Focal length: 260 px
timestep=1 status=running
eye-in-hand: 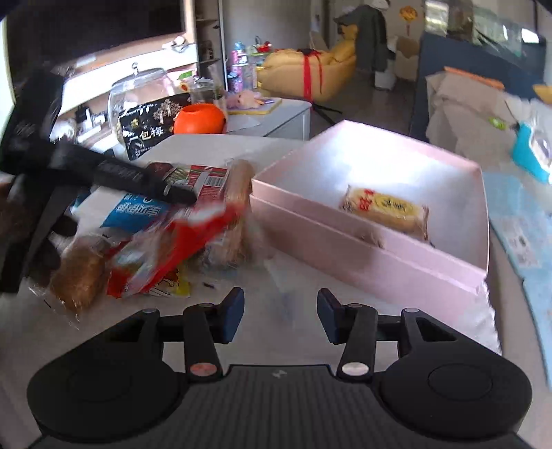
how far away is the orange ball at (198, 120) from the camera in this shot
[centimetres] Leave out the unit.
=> 60.1
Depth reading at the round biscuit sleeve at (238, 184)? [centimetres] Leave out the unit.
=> 27.3
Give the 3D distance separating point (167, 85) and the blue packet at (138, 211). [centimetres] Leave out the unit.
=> 64.1
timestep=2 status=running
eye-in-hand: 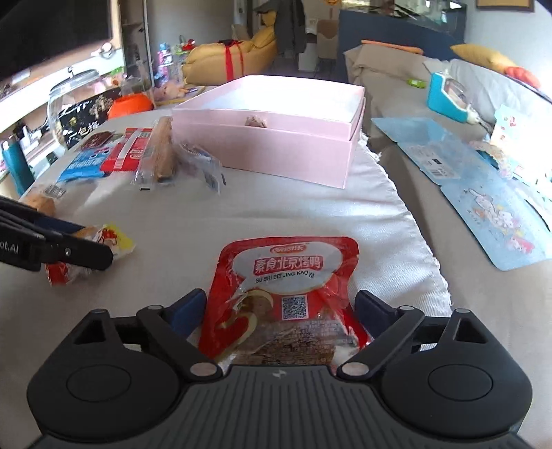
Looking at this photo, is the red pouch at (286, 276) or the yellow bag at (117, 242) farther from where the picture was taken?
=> yellow bag
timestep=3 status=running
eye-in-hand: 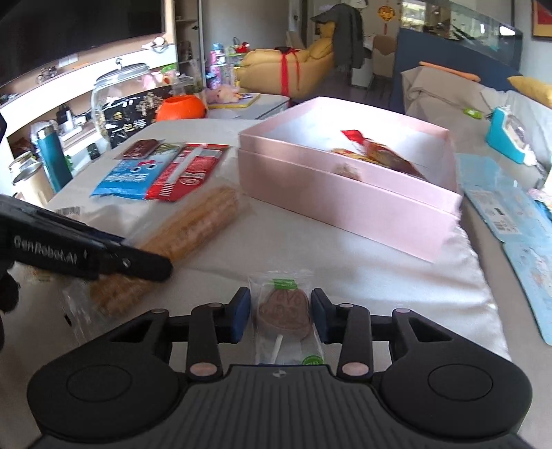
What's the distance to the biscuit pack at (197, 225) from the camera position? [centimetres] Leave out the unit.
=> 19.5
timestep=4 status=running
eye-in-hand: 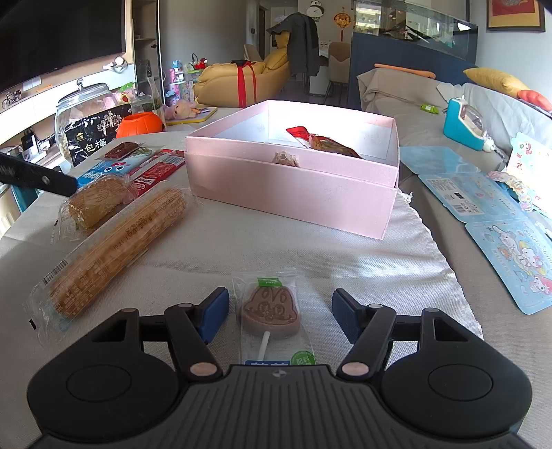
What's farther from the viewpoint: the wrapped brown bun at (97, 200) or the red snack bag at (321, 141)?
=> red snack bag
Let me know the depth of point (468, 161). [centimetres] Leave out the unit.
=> 57.3
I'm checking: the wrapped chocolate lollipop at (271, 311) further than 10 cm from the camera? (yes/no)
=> Yes
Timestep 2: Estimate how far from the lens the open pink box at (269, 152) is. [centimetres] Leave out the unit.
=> 23.8
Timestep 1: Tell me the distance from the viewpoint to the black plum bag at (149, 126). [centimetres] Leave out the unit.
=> 66.3
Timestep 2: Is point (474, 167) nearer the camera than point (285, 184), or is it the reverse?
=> point (285, 184)
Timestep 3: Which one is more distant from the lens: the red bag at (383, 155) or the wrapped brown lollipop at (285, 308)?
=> red bag
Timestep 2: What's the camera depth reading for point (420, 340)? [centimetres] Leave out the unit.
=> 7.4
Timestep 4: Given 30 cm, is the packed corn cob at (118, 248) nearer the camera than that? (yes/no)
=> Yes
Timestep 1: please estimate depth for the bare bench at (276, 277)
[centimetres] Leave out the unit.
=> 21.7
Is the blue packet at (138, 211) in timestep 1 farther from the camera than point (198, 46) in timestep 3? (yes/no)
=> No
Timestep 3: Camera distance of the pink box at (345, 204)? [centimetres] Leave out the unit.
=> 20.1
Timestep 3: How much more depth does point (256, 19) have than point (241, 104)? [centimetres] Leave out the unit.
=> 209.4
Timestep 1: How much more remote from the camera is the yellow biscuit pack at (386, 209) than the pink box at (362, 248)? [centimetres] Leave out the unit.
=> 6.9
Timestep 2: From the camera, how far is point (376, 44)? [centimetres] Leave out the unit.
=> 126.6
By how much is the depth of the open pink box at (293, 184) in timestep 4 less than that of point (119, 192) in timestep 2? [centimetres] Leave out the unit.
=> 3.4
